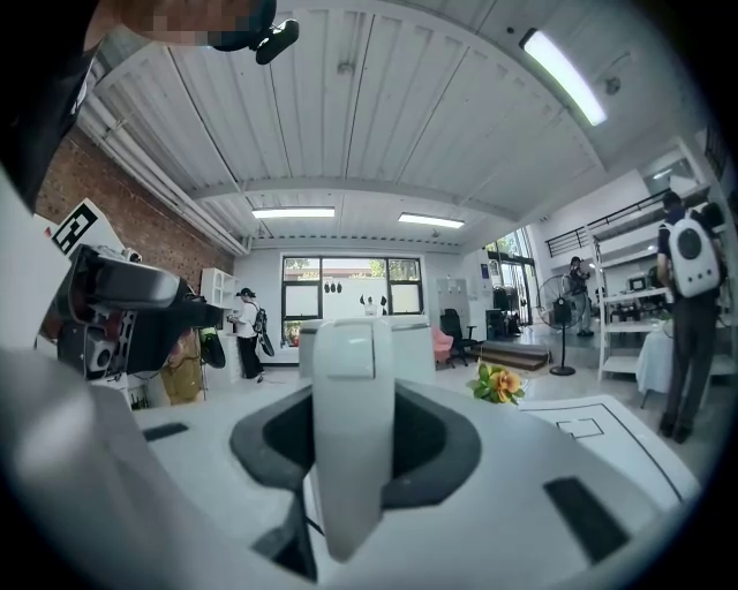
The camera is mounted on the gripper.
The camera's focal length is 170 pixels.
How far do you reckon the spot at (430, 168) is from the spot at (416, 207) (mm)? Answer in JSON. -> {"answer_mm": 917}
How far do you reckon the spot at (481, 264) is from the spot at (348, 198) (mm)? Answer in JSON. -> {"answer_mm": 4152}
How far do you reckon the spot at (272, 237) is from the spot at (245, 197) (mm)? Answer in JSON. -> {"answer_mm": 1550}
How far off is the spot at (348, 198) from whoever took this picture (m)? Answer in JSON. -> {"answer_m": 2.540}
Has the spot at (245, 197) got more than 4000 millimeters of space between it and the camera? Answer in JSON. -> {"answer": false}
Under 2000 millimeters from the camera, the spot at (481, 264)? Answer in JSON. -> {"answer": false}
